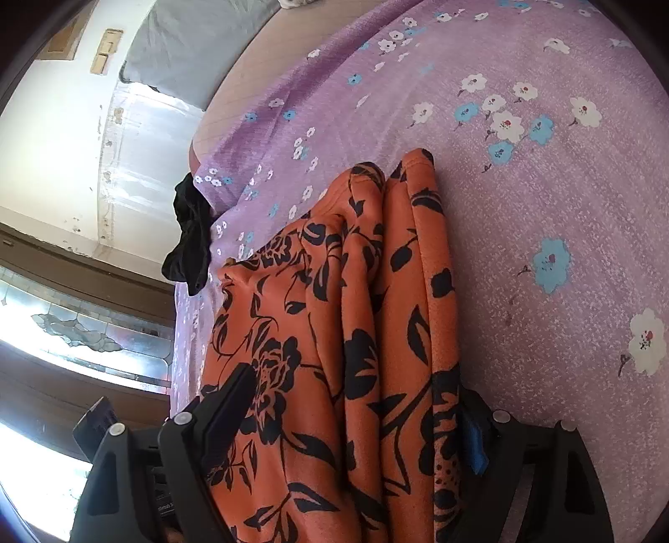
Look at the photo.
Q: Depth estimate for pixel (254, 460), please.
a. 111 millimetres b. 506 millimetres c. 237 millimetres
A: a
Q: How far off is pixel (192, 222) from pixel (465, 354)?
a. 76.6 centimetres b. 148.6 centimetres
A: a
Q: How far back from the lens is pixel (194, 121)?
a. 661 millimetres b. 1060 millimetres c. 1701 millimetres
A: c
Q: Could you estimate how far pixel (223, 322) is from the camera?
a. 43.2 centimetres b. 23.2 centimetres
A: b
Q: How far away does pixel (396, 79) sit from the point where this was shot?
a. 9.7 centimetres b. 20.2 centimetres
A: b
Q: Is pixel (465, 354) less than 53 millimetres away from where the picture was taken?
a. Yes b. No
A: b
